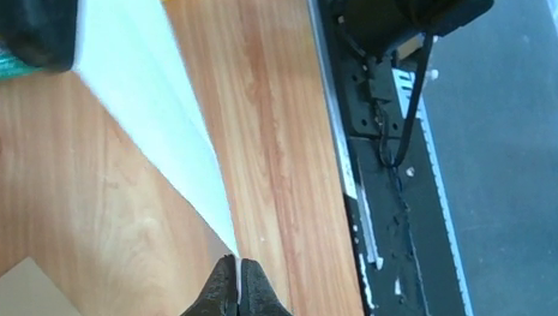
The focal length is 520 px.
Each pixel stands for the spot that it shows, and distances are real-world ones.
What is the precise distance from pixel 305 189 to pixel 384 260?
9.2 centimetres

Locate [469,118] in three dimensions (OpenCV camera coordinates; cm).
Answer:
(20.1, -4.0, 56.9)

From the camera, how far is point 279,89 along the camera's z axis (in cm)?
40.6

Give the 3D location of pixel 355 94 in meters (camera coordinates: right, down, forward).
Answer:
(0.064, -0.052, 0.450)

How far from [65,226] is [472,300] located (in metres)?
0.365

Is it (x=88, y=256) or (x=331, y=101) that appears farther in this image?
(x=331, y=101)

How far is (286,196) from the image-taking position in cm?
37.5

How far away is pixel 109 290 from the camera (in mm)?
273

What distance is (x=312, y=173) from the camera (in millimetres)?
399

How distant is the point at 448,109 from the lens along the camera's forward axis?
21.50 inches

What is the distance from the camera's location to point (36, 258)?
25.5cm

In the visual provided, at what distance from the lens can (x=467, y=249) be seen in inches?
19.39

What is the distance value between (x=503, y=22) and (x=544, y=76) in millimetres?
98

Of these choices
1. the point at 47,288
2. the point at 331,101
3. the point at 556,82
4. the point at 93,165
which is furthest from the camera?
the point at 556,82

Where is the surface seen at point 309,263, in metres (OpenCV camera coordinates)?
(0.021, 0.076, 0.368)

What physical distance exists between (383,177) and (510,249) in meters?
0.190

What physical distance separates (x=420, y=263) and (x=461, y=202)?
100mm

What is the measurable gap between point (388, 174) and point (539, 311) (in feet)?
0.792

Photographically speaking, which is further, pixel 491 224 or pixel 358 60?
pixel 491 224

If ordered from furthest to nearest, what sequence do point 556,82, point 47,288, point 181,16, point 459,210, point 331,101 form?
1. point 556,82
2. point 459,210
3. point 331,101
4. point 181,16
5. point 47,288

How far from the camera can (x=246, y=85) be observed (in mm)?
386

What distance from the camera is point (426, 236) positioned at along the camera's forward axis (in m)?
0.458

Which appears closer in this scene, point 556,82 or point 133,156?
point 133,156
